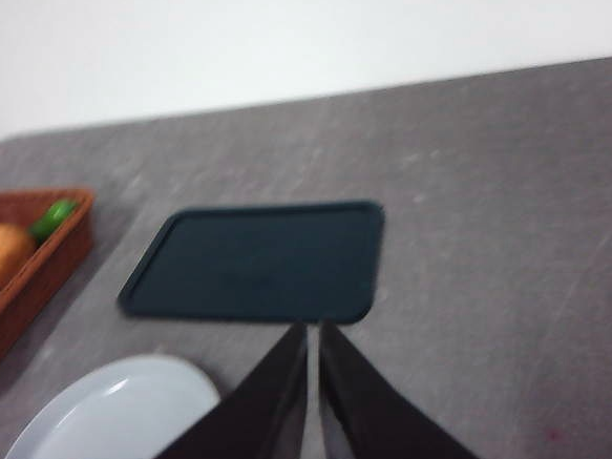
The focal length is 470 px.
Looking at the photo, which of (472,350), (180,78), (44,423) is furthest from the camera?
(180,78)

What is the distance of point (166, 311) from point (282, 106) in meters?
0.418

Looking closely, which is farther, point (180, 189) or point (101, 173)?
point (101, 173)

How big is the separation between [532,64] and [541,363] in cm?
48.1

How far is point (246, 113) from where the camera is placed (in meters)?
0.775

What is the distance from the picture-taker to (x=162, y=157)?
733 millimetres

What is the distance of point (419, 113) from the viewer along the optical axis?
0.644 meters

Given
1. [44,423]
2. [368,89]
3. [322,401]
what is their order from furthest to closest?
[368,89]
[44,423]
[322,401]

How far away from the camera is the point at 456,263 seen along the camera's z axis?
0.434 meters

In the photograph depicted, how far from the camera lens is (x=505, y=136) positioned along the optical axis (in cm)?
55.9

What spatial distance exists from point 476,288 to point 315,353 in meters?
0.149

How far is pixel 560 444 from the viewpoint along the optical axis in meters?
0.304

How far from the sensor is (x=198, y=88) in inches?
31.45

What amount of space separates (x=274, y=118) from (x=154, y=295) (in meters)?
0.362

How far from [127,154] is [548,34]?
0.645 meters

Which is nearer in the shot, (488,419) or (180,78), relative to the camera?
(488,419)

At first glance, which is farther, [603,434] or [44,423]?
[44,423]

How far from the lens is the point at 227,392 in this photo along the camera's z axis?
1.291ft

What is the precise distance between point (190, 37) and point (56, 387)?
1.769ft

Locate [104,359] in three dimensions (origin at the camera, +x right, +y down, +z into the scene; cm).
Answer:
(-19.0, 12.3, 45.3)

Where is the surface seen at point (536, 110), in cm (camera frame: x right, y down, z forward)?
(28.5, -14.6, 58.1)

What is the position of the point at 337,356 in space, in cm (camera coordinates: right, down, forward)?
(0.7, 2.7, 10.0)

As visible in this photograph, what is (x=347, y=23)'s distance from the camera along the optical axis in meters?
0.677
